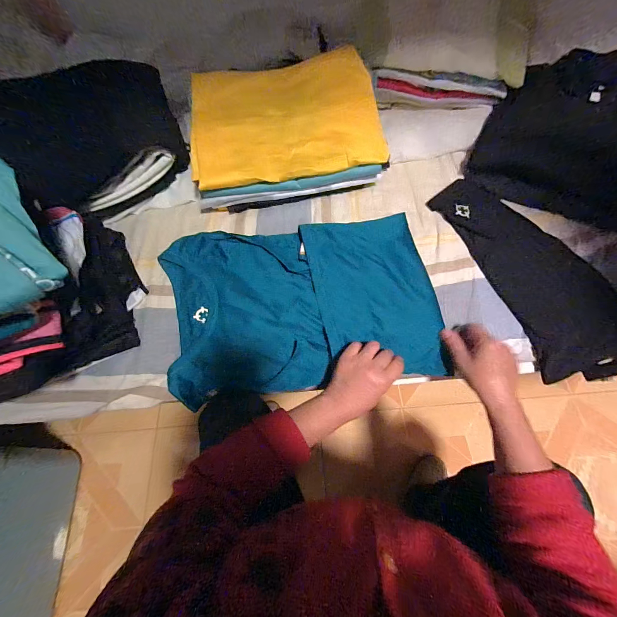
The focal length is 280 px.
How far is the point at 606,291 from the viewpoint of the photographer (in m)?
0.447

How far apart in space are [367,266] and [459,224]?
206 mm

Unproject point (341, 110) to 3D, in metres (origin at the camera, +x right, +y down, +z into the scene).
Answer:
(0.060, -0.361, 0.511)

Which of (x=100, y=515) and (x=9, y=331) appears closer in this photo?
(x=9, y=331)

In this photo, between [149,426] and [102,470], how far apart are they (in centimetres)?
15.8

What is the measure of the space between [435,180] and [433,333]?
0.332 metres

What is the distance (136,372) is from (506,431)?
0.536m

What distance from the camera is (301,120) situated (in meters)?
0.522

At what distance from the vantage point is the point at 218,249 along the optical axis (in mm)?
514

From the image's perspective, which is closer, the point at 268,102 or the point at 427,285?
the point at 427,285

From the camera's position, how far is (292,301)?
0.471 meters

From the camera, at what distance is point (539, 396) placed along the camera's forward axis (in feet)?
2.677

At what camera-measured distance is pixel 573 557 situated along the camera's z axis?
0.277 metres

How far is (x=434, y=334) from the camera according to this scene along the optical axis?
1.444ft

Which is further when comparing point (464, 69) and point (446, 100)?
point (446, 100)

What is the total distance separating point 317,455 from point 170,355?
53.7cm

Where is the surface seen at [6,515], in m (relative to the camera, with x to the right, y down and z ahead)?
(-0.648, 0.446, 0.582)

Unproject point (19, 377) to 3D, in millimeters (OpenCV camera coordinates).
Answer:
(-375, 91, 354)

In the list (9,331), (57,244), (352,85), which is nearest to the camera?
(9,331)

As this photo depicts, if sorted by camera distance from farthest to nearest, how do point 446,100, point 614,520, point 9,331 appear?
point 614,520 → point 446,100 → point 9,331

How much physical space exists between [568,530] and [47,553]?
1038 mm

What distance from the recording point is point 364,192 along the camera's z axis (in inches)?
22.47

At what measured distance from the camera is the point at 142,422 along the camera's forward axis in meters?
0.838
